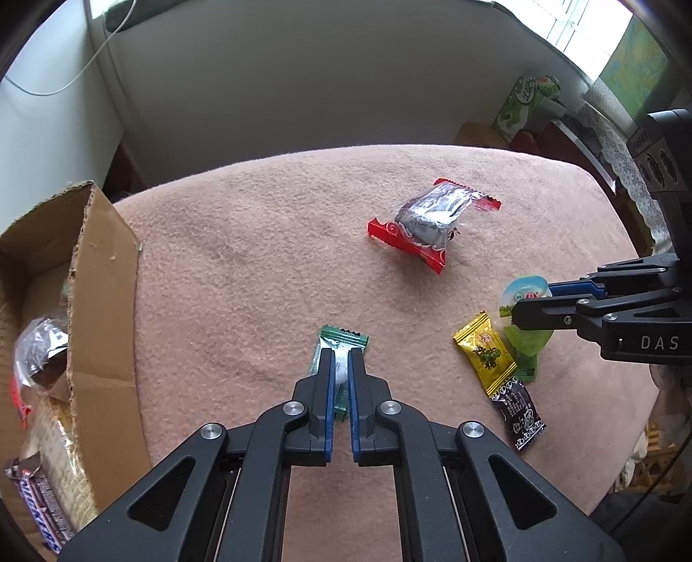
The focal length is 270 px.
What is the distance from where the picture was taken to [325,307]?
144 mm

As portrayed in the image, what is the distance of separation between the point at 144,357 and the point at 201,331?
4.2cm

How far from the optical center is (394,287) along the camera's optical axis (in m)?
0.154

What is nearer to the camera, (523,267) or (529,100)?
(523,267)

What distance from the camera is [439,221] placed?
0.441 feet

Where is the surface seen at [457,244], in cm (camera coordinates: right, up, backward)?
(8.1, 3.1, -17.2)

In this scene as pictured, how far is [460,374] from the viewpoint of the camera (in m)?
0.139

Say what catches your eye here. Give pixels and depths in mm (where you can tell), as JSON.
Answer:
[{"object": "dark snack", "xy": [427, 220], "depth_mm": 138}, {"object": "pink cloth", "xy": [242, 268], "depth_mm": 145}, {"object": "chocolate bar", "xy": [43, 506]}, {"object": "open cardboard box", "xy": [103, 281]}, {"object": "green tissue box", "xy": [525, 106], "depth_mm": 539}, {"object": "dark purple candy", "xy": [517, 410], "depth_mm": 124}]

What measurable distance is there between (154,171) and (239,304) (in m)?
0.643

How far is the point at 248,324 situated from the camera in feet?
0.442

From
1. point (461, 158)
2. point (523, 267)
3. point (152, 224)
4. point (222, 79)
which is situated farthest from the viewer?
point (222, 79)

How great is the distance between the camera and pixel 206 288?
5.46 inches

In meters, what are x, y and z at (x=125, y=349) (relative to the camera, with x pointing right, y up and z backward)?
(-0.117, -0.034, -0.107)

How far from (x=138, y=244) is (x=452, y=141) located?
0.939 m

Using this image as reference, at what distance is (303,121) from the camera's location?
561mm

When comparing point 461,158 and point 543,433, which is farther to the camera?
point 461,158

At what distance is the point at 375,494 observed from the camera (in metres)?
0.108

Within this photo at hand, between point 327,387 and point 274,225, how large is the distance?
107 mm
